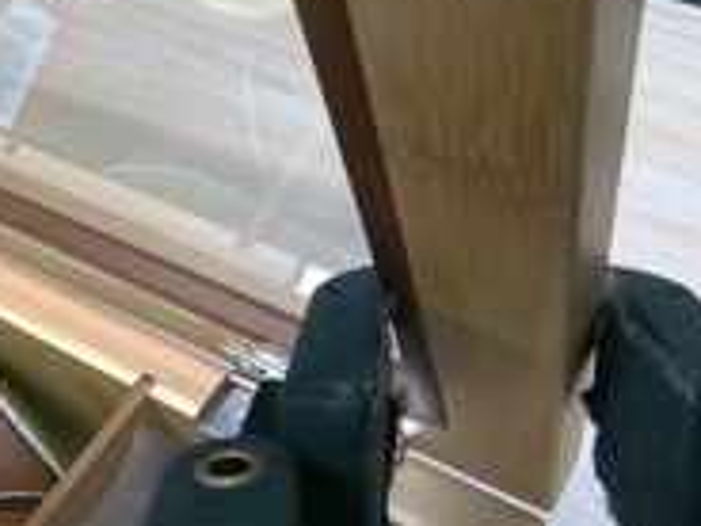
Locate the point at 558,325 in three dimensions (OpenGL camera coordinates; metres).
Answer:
(0.021, -0.006, -0.083)

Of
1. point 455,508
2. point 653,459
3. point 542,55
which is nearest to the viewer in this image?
point 542,55

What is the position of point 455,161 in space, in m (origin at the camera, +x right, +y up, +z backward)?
(0.009, 0.009, -0.071)

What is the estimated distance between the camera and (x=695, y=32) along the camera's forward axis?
1.072ft

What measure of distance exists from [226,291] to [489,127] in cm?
10.6

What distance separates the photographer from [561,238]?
0.238ft

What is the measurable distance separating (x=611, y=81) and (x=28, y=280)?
15.2cm

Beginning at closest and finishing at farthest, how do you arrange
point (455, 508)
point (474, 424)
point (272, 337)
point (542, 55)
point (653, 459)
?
point (542, 55)
point (653, 459)
point (474, 424)
point (455, 508)
point (272, 337)

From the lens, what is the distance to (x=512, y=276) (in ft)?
0.262

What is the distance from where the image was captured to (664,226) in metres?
0.267

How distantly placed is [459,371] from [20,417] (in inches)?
4.73

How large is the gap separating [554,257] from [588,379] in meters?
0.041

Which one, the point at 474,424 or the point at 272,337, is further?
the point at 272,337

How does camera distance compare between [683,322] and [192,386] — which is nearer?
[683,322]

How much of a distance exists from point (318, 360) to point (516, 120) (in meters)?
0.029

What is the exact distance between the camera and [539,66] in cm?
5.9

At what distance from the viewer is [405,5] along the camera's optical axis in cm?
6.1

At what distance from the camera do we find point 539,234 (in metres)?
0.074

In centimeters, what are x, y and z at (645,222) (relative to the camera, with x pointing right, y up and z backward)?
(9.9, 1.3, -26.9)

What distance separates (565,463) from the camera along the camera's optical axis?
0.123 metres

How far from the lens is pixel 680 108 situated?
0.301m

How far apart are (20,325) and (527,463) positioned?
0.113 meters

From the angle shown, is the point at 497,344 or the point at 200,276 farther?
the point at 200,276
